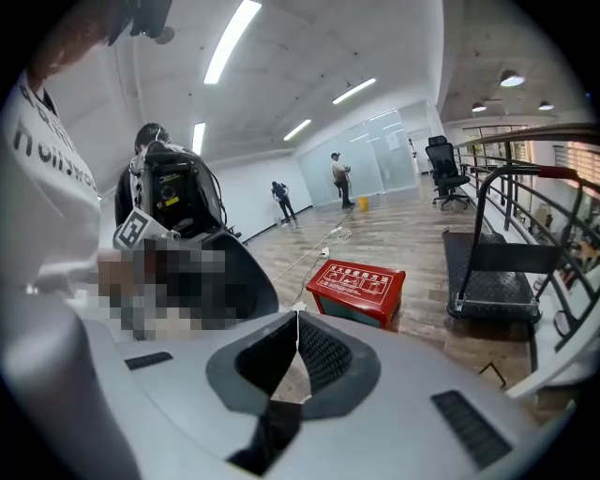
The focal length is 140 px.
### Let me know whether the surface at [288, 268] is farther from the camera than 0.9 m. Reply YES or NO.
YES

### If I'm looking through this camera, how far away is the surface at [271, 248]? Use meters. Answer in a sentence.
It's roughly 3.07 m from the lens.

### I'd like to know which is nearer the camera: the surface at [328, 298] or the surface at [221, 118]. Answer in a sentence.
I'd say the surface at [328, 298].

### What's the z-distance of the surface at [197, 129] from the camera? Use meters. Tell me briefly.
1.94 m, roughly.

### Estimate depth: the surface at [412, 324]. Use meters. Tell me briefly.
Depth: 0.66 m.

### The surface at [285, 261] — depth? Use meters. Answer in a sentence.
I'd say 2.21 m.

